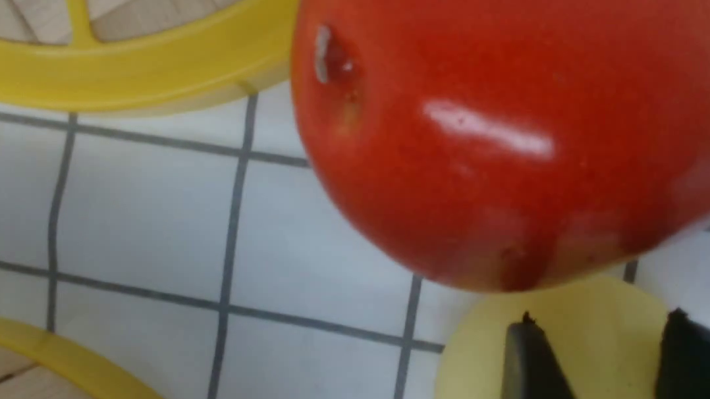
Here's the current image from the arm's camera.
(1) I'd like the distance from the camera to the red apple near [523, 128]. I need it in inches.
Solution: 3.2 inches.
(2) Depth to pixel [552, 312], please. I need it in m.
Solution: 0.141 metres.
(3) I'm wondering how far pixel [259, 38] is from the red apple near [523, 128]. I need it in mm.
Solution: 86 millimetres.
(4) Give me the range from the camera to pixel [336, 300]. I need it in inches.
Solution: 6.2 inches.
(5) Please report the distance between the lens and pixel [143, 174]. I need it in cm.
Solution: 16.9 centimetres.
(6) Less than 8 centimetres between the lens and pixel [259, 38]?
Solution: No.
